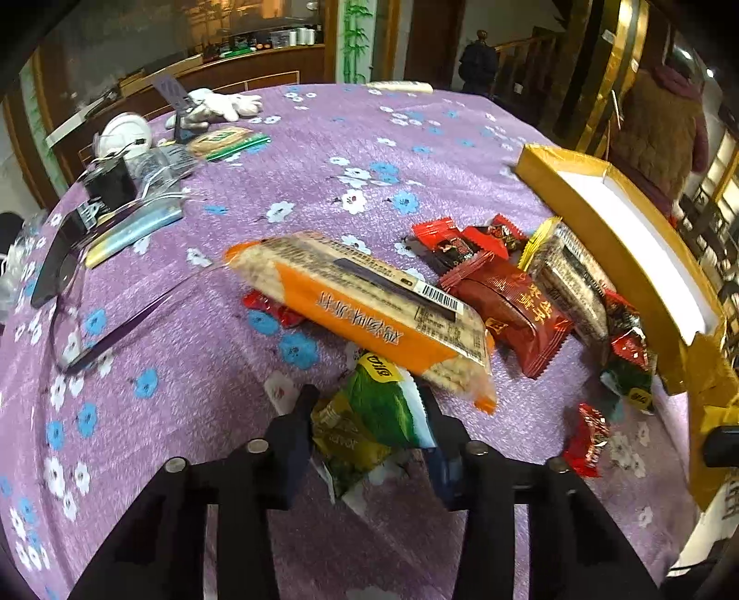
Can you measure the orange cracker pack at <365, 309> to the green snack packet at <370, 416>? -> 0.037 meters
How much is the distance from the surface at <530, 159> to the surface at <289, 89>? -> 0.439 meters
What distance is the green snack packet at <370, 416> from the camera at? -> 0.092 meters
Which is closer to the camera if you compare the surface at <488, 265> and the orange cracker pack at <365, 309>? -> the orange cracker pack at <365, 309>
the surface at <169, 213> further than 0.15 meters from cam
(yes/no) -> yes
